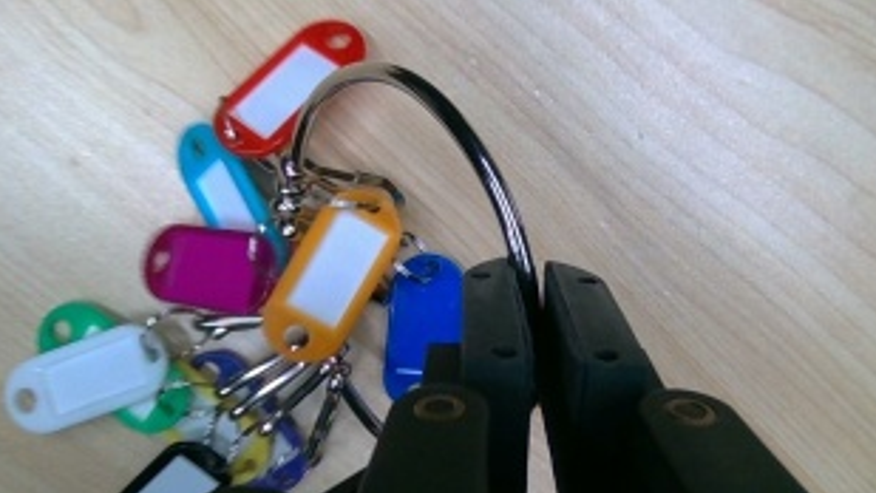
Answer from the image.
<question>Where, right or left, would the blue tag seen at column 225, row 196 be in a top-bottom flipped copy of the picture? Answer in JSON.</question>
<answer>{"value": "left"}</answer>
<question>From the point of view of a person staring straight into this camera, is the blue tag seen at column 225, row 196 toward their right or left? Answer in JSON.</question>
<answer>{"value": "right"}</answer>
